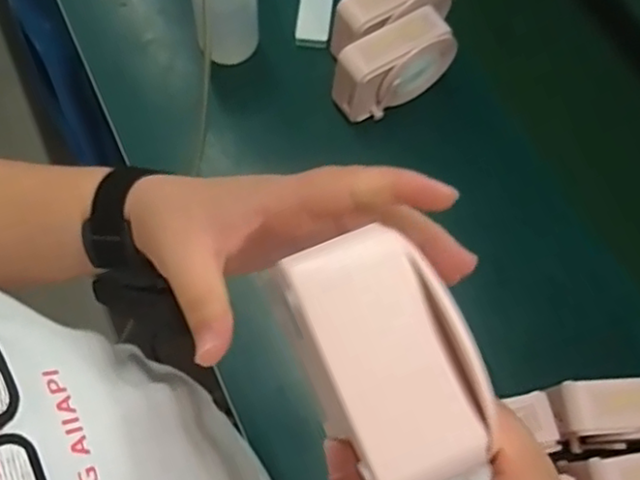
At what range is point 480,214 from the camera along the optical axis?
0.739 metres

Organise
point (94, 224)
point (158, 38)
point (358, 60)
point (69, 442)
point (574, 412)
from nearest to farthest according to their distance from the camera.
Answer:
point (69, 442)
point (94, 224)
point (574, 412)
point (358, 60)
point (158, 38)

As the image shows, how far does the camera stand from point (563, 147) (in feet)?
2.406

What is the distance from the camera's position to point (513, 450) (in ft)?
0.803

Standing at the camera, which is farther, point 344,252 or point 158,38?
point 158,38

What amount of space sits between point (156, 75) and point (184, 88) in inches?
1.67

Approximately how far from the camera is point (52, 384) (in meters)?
0.230

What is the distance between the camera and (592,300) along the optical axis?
716 mm

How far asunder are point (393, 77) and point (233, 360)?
0.353 metres

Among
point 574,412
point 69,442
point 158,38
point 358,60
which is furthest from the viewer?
point 158,38

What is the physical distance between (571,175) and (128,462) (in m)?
0.611

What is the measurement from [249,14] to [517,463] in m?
0.637

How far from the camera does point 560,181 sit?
0.730 m

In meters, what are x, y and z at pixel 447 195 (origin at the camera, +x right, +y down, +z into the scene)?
(0.054, -0.019, 0.288)

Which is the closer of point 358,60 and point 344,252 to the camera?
point 344,252

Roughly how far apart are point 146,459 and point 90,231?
5.59 inches

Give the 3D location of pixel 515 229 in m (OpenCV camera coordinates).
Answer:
(0.210, -0.011, 0.735)

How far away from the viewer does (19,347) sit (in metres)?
0.232

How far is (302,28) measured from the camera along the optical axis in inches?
31.60

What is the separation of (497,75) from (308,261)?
0.611 meters

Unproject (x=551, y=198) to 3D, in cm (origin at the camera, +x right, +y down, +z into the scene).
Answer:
(24.6, -4.4, 73.1)

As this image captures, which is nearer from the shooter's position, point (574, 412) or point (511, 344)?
point (574, 412)

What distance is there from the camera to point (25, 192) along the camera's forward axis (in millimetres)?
359
